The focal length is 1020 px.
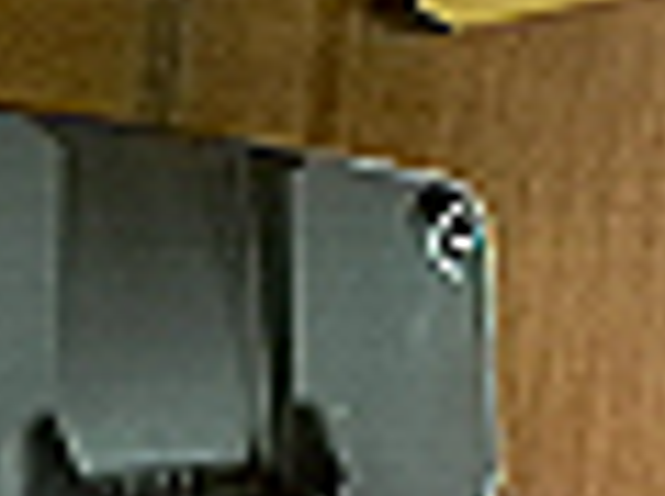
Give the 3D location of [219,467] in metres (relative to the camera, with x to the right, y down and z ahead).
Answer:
(-0.083, 0.159, 0.749)

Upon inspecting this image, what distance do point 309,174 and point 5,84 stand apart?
32.7cm

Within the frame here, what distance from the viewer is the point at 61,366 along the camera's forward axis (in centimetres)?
68.6

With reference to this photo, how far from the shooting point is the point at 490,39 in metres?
1.367

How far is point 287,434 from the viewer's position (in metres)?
0.763

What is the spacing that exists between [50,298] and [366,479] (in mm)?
296

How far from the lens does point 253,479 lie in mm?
764

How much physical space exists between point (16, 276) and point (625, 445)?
1.190 meters

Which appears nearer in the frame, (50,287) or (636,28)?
(50,287)

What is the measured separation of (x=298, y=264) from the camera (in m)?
0.782

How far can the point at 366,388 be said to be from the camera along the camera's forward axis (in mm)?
811

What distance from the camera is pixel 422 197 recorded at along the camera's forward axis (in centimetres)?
88.4

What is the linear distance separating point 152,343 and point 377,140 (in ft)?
1.881

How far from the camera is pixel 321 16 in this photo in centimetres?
116.9

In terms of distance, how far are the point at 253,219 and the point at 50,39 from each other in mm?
315

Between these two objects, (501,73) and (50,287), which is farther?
(501,73)

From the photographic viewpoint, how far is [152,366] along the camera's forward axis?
28.65 inches

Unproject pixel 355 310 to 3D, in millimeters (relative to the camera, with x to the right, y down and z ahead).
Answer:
(16, 48, 810)

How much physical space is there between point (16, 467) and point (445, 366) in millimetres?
378

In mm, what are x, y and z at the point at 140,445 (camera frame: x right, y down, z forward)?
(-135, 138, 717)
